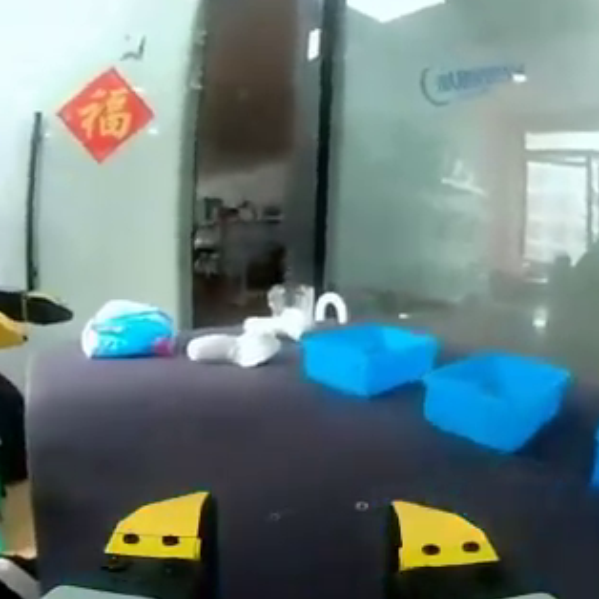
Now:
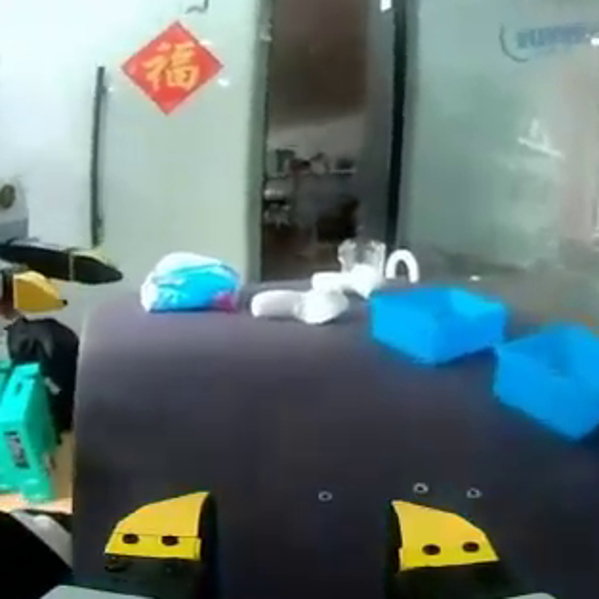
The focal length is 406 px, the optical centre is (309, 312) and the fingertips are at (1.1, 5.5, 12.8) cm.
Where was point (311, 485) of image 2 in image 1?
[262, 510]
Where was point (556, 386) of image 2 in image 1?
[487, 405]
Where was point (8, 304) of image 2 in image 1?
out of view
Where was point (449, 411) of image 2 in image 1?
[383, 439]
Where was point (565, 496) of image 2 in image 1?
[504, 503]
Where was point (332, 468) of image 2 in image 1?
[279, 495]
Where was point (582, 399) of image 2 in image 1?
[514, 416]
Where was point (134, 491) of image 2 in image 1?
[94, 522]
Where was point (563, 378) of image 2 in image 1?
[495, 398]
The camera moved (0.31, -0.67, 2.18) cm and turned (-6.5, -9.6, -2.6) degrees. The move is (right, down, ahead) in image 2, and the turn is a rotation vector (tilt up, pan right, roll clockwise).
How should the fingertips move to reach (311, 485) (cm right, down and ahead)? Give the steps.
In image 1: (262, 510)
Lens distortion: too large to triangulate
Estimated depth: about 24.9 cm
Right of the camera: about 0.1 cm
Down from the camera: about 11.4 cm
Offset = (right, down, depth) - fingertips = (0.1, 11.4, 24.9) - (1.1, 5.5, 12.8) = (-1.0, 5.9, 12.1) cm
Is that point where the fingertips would close? no
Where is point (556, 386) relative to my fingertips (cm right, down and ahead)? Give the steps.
In image 1: (487, 405)
Lens distortion: too large to triangulate
Estimated depth: about 30.2 cm
Right of the camera: about 21.4 cm
Down from the camera: about 6.4 cm
Offset = (right, down, depth) - fingertips = (21.4, 6.4, 30.2) - (1.1, 5.5, 12.8) = (20.3, 0.9, 17.4) cm
Is that point where the fingertips would close? no
